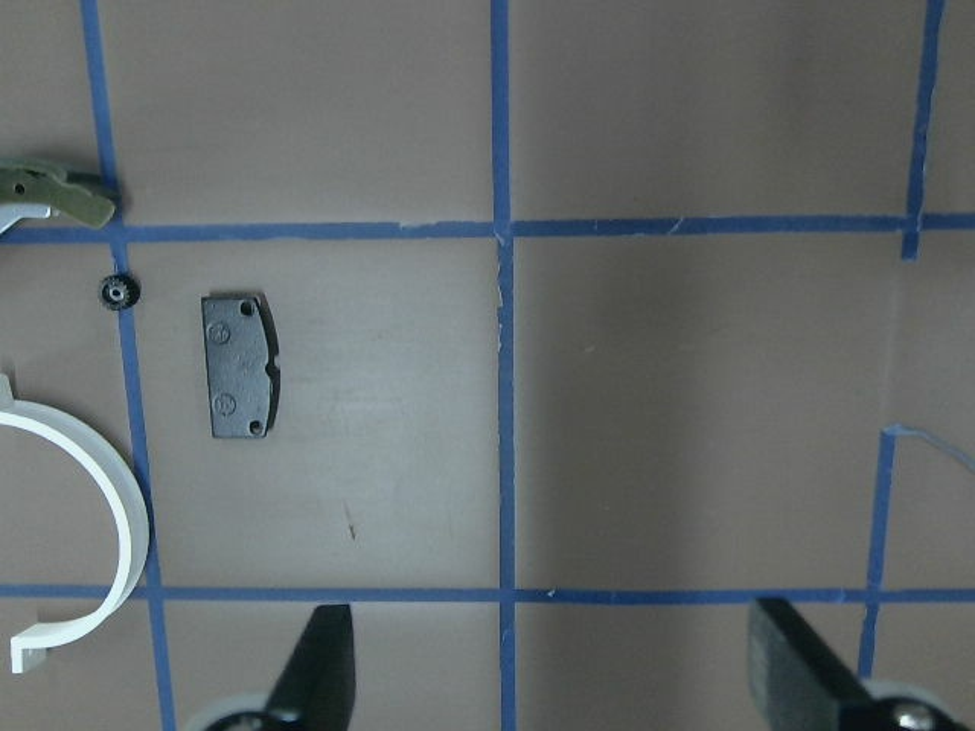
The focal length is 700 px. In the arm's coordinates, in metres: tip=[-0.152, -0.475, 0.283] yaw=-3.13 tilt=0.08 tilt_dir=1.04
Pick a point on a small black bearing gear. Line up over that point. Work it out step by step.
Small black bearing gear: pixel (119, 290)
Going straight down, the gripper lands at: (530, 379)
Error right in the image ~ -0.252 m
Error up in the image ~ 0.060 m
Image right, in the arm's axes = (cos(yaw), sin(yaw)) = (cos(-3.13), sin(-3.13)) = (-1.000, -0.012)
Image up, in the arm's axes = (-sin(yaw), cos(yaw)) = (0.012, -1.000)
Move = error right * image right + error up * image up = -0.252 * (-1.000, -0.012) + 0.060 * (0.012, -1.000) = (0.253, -0.057) m
New position = tip + move = (-0.152, -0.475) + (0.253, -0.057) = (0.101, -0.532) m
Distance to move = sqrt(0.253**2 + (-0.057)**2) = 0.259 m
Lined up before moving (within 0.02 m)? 0.259 >= 0.02, so no
